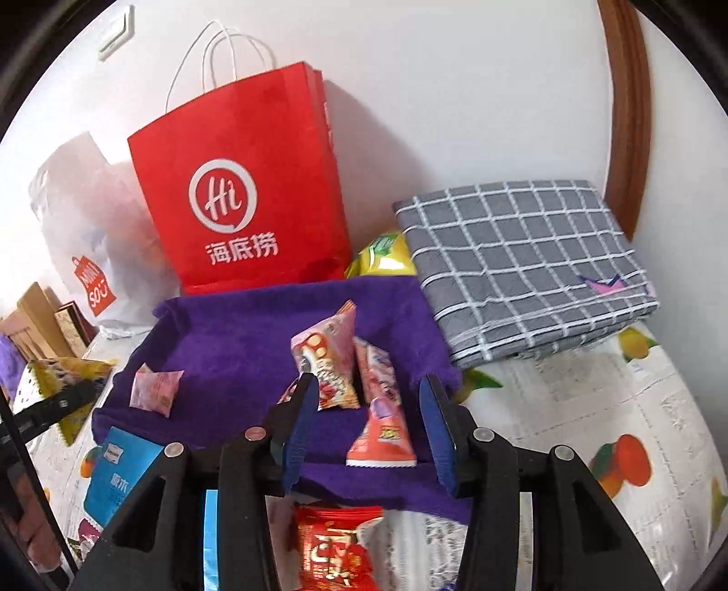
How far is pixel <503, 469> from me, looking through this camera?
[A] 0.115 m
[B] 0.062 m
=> B
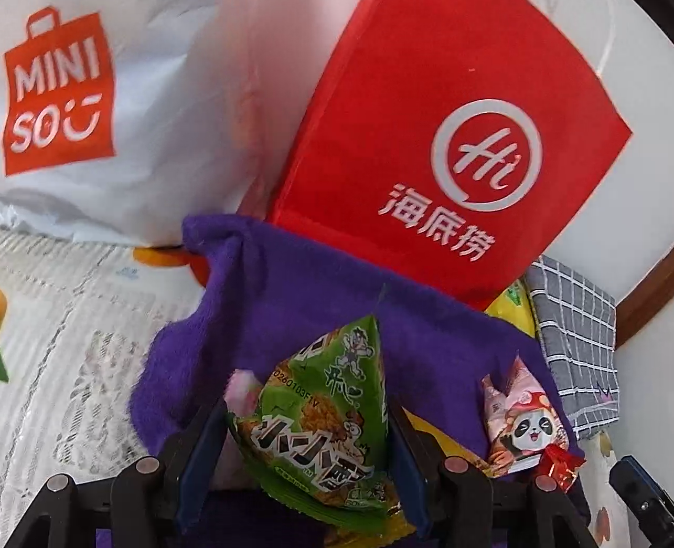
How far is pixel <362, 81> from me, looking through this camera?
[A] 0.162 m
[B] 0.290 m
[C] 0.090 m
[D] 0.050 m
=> A
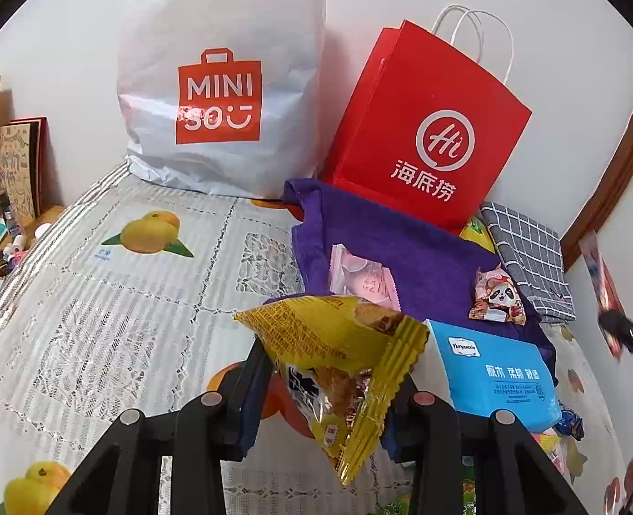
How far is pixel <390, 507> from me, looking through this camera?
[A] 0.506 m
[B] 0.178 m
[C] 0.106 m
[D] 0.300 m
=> C
